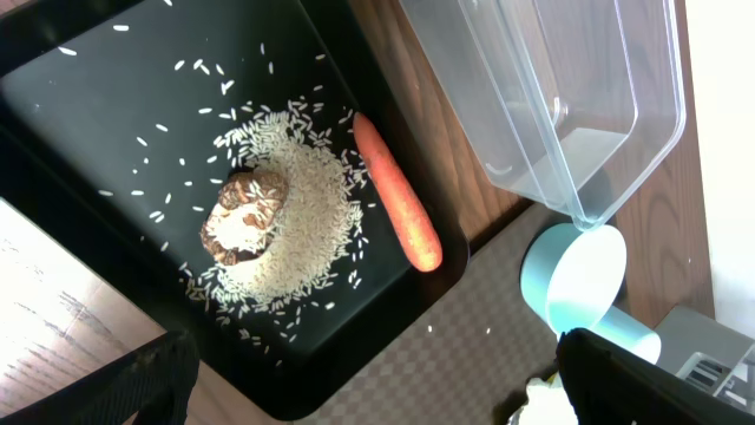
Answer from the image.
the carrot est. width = 2.2 centimetres
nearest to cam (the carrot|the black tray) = the black tray
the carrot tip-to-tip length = 13.2 centimetres
